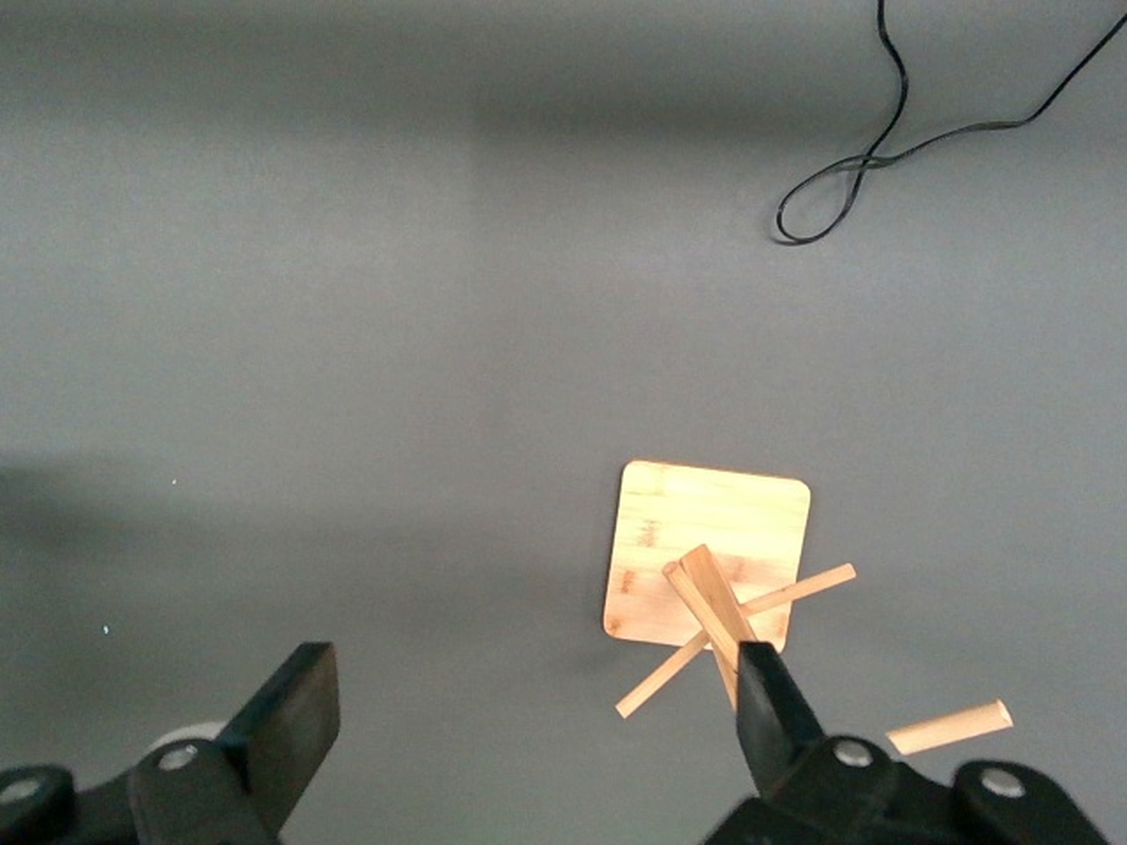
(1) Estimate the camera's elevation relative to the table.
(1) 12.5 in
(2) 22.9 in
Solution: (2) 22.9 in
